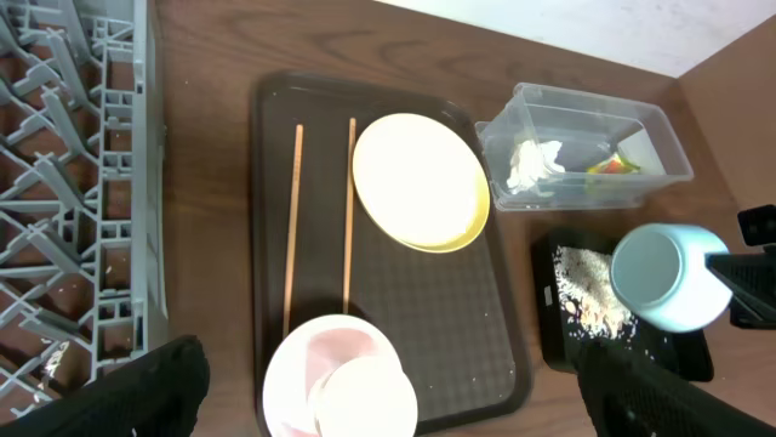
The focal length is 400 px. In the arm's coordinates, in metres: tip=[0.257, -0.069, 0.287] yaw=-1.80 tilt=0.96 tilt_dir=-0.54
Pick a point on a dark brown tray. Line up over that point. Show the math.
Dark brown tray: pixel (434, 298)
Spot straight below the gripper: (249, 390)
Offset right in the image ≈ 0.184 m
Offset up in the image ≈ 0.100 m
Image right, in the arm's axes = (cos(yaw), sin(yaw)) = (cos(-1.80), sin(-1.80)) = (-0.227, -0.974)
Image up, in the arm's axes = (-sin(yaw), cos(yaw)) = (0.974, -0.227)
Move = offset right · image right + offset up · image up = 0.184 · (-0.227, -0.974) + 0.100 · (0.974, -0.227) = (0.056, -0.202) m
Goal = tip + move = (0.257, -0.069) + (0.056, -0.202) = (0.313, -0.271) m
Distance to move = √(0.056² + (-0.202)²) = 0.210 m
Lined up to begin with (within 0.02 m)? 0.210 ≥ 0.02, so no
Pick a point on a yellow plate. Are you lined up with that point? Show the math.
Yellow plate: pixel (418, 175)
Spot straight below the gripper: (249, 390)
Offset right in the image ≈ 0.162 m
Offset up in the image ≈ 0.250 m
Image right, in the arm's axes = (cos(yaw), sin(yaw)) = (cos(-1.80), sin(-1.80)) = (-0.227, -0.974)
Image up, in the arm's axes = (-sin(yaw), cos(yaw)) = (0.974, -0.227)
Move = offset right · image right + offset up · image up = 0.162 · (-0.227, -0.974) + 0.250 · (0.974, -0.227) = (0.207, -0.215) m
Goal = tip + move = (0.257, -0.069) + (0.207, -0.215) = (0.464, -0.284) m
Distance to move = √(0.207² + (-0.215)²) = 0.298 m
Lined up (within 0.02 m)? 0.298 ≥ 0.02, so no
